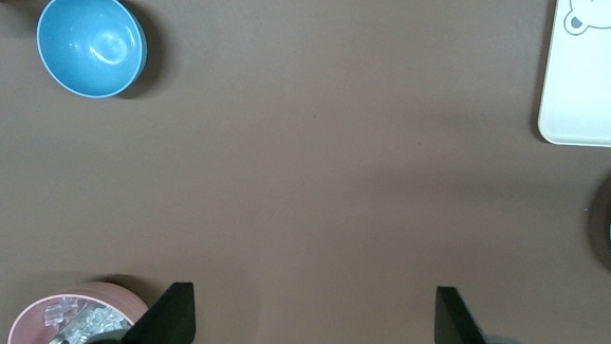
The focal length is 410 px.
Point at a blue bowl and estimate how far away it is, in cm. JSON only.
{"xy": [92, 47], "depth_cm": 55.8}
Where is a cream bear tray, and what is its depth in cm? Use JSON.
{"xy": [609, 89], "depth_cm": 58.7}
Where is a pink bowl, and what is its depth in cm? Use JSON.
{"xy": [29, 335], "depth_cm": 60.5}
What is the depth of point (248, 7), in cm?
56.0
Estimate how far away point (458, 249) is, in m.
0.637
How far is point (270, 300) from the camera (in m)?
0.652
